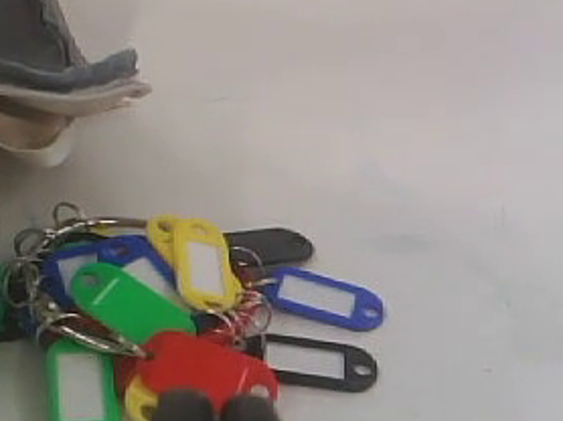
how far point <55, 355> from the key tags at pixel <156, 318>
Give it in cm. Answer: 3.6 cm.
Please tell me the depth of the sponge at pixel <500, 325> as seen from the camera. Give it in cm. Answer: Not in this picture.
